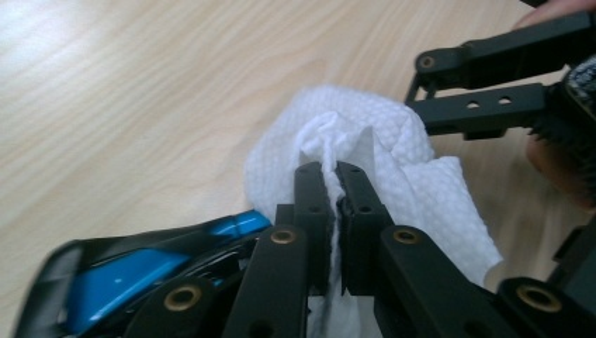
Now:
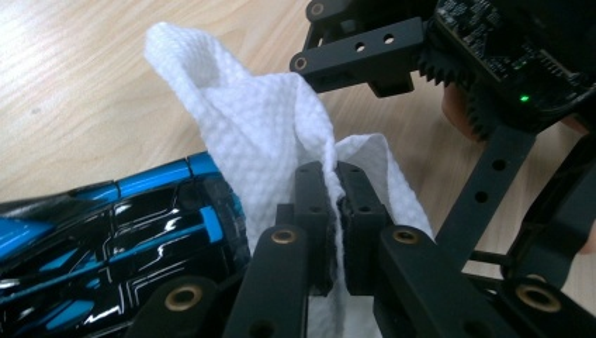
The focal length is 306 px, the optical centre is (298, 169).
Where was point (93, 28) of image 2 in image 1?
[190, 56]
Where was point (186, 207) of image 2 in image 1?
hidden
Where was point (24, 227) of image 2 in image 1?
[167, 258]
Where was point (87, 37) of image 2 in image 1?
[186, 64]
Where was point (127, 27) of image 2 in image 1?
[220, 55]
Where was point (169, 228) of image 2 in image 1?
hidden
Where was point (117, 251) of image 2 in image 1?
hidden
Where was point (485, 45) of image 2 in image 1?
out of view
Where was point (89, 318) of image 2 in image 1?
out of view
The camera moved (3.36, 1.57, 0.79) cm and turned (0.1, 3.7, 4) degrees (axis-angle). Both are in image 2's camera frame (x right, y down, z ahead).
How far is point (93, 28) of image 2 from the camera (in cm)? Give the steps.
In image 1: (190, 56)
Lens distortion: small
Without the rotation = (190, 56) rotated by (-0.1, -3.7, -4) degrees = (159, 62)
Shift in x = 159 - 93 = 66 px
Pixels from centre = 159 - 298 = -139 px
Depth = (focal length * move right - pixels from centre * move ahead) / shift = (306 * 3.36 - (-139) * 0.79) / 66 = (1028.16 - (-109.81)) / 66 = 1137.97 / 66 = 17.2 cm
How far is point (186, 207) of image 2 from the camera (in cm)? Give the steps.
In image 1: hidden, so can't triangulate
Depth ~ 9.6 cm
